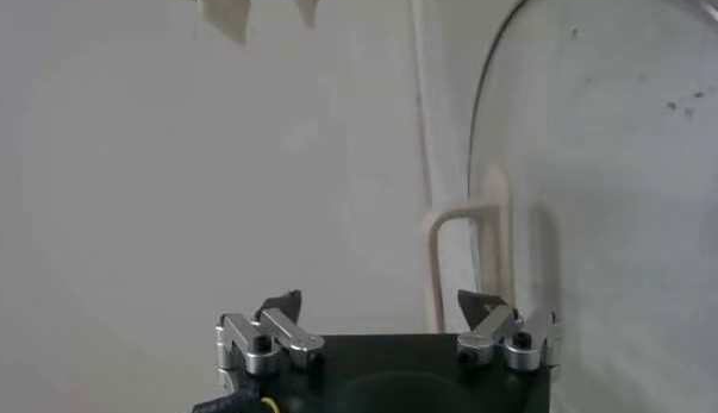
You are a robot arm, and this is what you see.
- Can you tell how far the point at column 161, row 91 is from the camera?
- 57.0 centimeters
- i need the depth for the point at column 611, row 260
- 16.0 centimeters
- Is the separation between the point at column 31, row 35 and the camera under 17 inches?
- no
